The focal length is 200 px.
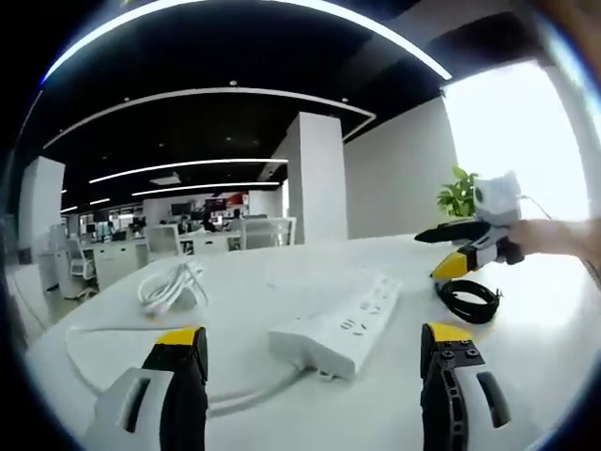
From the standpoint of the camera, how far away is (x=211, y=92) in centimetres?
190.6

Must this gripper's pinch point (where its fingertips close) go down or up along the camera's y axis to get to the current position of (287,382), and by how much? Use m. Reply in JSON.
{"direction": "down", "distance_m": 0.067}

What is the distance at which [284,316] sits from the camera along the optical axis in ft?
0.818

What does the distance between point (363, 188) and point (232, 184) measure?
3.446 meters

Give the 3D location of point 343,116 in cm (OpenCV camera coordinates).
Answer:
(54.3, -194.4, 276.6)

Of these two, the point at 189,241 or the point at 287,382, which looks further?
the point at 189,241

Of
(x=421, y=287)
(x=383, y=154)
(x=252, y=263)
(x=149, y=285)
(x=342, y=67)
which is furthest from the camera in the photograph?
(x=383, y=154)

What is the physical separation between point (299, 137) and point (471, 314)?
286.5cm

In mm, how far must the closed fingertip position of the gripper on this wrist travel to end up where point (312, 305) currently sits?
165

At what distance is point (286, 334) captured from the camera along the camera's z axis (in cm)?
16.2

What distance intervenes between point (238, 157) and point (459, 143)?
431.5cm

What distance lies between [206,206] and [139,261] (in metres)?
2.972

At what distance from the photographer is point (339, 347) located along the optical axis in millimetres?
137

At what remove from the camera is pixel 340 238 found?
111.85 inches

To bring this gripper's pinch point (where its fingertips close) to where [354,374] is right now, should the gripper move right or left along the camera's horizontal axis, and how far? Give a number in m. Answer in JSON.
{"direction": "right", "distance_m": 0.037}

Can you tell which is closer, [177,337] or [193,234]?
[177,337]

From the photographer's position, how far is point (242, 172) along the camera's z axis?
15.674 ft

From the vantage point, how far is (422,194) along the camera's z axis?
2.240 m

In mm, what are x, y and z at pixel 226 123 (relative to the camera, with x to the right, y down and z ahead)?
(-1429, -1941, 2815)

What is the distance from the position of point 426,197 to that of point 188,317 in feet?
8.632

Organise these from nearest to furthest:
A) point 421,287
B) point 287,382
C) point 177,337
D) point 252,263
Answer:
1. point 177,337
2. point 287,382
3. point 421,287
4. point 252,263

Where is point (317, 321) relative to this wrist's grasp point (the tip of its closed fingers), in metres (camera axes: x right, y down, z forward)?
(0.010, 0.031, 0.053)

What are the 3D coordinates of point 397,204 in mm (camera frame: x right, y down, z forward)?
(1260, -457, 2630)

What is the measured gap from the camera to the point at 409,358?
140mm

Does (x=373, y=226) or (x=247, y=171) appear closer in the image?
(x=373, y=226)

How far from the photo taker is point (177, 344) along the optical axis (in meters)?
0.071

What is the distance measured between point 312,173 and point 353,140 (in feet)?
4.609
